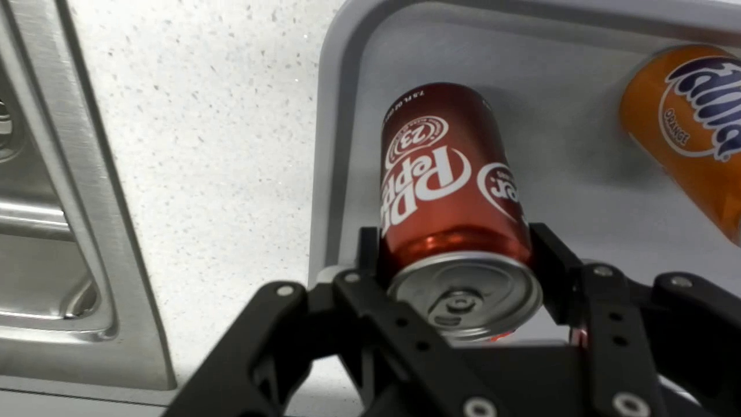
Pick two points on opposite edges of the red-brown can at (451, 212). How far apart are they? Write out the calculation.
True span: about 5.1 cm
Endpoints: (381, 228), (518, 198)
Span in pixels = sqrt((518 - 381)^2 + (228 - 198)^2) = 140 px
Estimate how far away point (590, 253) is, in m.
0.303
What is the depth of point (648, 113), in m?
0.207
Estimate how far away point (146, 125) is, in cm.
25.8
